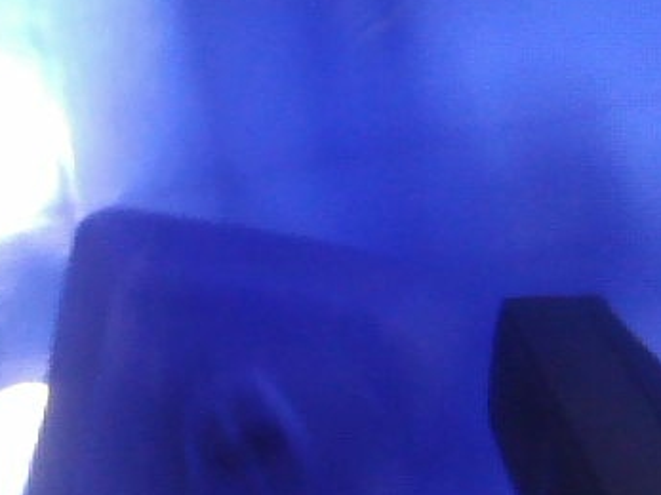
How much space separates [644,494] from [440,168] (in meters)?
0.113

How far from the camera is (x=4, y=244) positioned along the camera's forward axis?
0.569 feet

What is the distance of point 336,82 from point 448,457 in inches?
2.97

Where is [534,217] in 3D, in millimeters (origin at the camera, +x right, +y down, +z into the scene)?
(40, -6, 194)

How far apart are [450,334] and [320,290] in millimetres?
43

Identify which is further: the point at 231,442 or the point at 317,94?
the point at 317,94

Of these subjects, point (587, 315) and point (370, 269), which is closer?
point (587, 315)

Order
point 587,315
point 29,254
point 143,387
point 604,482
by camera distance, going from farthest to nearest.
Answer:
point 29,254, point 143,387, point 587,315, point 604,482

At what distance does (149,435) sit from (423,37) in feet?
0.320

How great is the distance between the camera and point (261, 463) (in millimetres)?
142

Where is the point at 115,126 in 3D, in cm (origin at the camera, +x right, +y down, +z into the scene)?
(-4.1, -2.3, 17.4)

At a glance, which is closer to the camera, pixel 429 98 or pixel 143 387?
pixel 143 387

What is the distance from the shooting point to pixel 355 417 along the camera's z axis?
0.487 feet

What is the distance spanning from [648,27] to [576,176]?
35 millimetres

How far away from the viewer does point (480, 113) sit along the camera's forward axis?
0.192 metres

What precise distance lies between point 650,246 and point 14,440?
0.129 meters

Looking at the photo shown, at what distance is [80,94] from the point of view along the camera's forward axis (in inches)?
6.83

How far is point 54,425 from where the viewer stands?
14.1 centimetres

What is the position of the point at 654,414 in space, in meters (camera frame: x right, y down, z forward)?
(0.029, 0.014, 0.091)

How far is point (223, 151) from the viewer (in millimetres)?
177

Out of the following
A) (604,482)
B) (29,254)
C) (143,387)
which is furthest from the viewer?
(29,254)

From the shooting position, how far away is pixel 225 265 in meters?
0.152

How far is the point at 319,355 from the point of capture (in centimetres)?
14.8
